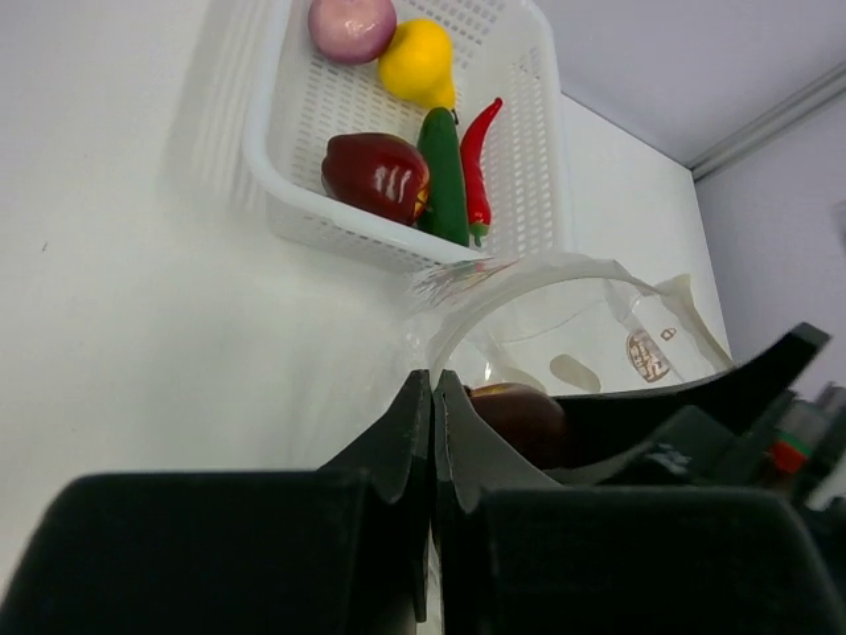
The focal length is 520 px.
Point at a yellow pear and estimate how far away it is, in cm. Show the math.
Pixel: (415, 66)
Edge pixels: (378, 64), (451, 64)
Size in pixels = 451 - 378 = 73 px
True size ≈ 7.0 cm
Depth = focal length * true size / size in pixels = 520 * 7.0 / 73 = 49.9 cm
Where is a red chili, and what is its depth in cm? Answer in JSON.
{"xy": [473, 138], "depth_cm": 52.2}
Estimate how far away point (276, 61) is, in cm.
33.3
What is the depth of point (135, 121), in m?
0.380
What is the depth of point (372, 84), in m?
0.512
